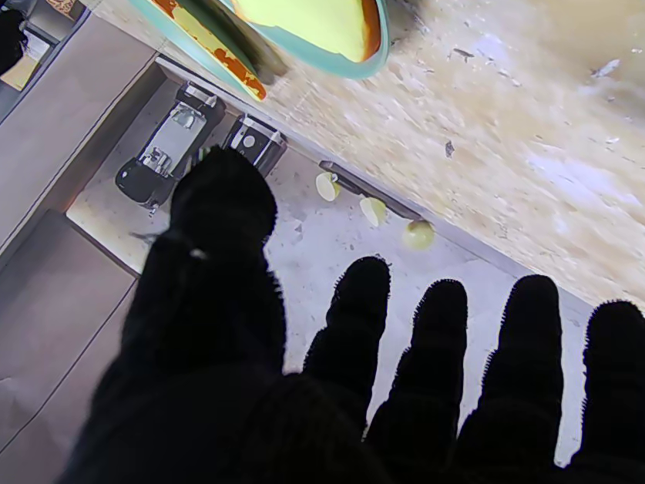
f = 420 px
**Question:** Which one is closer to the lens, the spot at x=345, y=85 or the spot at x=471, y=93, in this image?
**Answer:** the spot at x=471, y=93

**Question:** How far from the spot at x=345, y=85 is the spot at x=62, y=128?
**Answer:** 68.1cm

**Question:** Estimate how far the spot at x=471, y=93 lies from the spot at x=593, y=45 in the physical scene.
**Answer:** 8.6cm

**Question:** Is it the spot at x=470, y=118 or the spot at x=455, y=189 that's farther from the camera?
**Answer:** the spot at x=455, y=189

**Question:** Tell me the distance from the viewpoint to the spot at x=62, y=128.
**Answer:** 81.8cm

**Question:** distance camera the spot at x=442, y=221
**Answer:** 53.0cm

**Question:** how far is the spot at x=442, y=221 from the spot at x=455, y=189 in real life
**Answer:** 14.5cm

